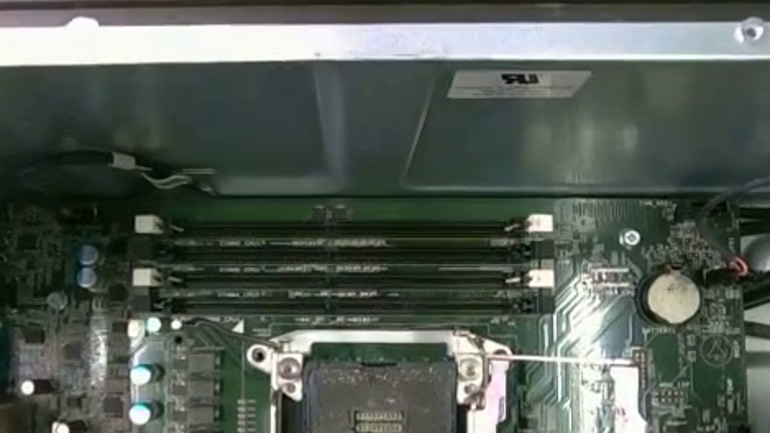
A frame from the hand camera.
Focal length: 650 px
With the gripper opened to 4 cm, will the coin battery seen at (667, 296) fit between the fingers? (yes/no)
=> yes
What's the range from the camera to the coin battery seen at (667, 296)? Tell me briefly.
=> The range from the camera to the coin battery seen at (667, 296) is 9.8 in.
